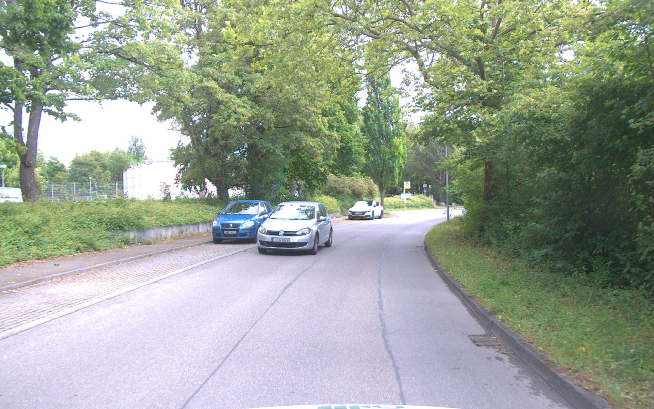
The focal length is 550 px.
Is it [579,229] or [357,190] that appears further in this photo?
[357,190]

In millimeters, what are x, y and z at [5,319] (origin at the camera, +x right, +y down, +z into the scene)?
(-4140, 1425, 6977)

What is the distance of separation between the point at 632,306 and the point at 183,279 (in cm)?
775

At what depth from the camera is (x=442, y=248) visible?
16161 millimetres

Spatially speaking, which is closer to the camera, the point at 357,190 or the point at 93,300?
the point at 93,300

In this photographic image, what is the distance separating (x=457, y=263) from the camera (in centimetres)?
1213

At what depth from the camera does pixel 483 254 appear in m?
13.8

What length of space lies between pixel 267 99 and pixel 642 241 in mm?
20454

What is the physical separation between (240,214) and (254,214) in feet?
1.70

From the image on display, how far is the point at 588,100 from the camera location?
310 inches

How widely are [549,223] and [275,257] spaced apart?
7.12m

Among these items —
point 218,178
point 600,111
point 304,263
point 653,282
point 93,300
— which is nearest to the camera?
point 653,282

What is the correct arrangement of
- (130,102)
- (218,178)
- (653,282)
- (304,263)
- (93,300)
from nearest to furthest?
(653,282), (93,300), (304,263), (130,102), (218,178)

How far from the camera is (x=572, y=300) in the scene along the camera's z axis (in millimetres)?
7697

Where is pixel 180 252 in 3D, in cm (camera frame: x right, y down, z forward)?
(-449, 144, 1620)

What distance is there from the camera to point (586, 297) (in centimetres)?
762

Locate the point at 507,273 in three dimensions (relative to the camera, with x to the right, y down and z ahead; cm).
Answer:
(316, 124, 992)

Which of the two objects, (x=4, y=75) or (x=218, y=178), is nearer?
(x=4, y=75)

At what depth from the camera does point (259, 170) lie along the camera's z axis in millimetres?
30433

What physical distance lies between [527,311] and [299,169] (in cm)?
3590

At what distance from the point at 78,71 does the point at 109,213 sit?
14.3 feet

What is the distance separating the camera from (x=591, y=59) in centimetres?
762

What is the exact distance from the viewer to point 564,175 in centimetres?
919
